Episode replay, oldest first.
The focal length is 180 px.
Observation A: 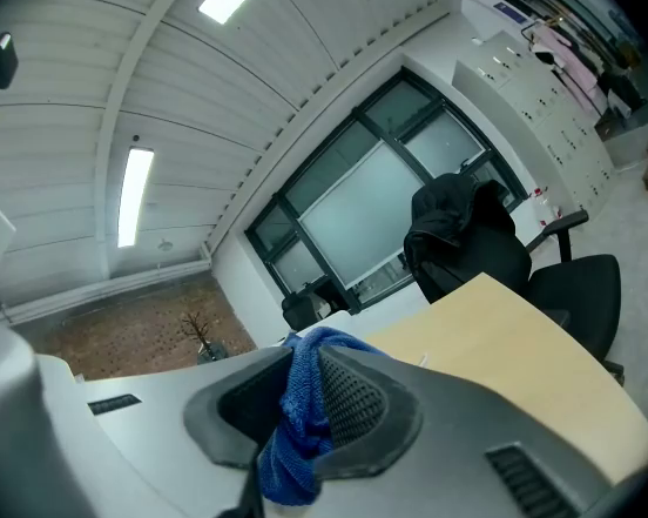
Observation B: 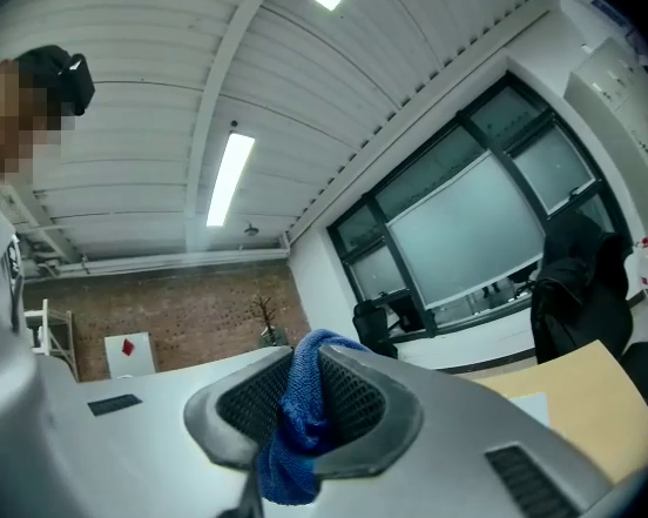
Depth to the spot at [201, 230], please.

about 2.40 metres

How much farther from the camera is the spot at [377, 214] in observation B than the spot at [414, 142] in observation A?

0.69 metres

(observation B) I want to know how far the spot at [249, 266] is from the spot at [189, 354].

about 1.86 metres

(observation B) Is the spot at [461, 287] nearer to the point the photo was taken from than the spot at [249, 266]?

yes

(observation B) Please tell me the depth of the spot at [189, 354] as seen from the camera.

about 2.00 metres

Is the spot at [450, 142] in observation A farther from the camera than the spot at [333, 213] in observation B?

no

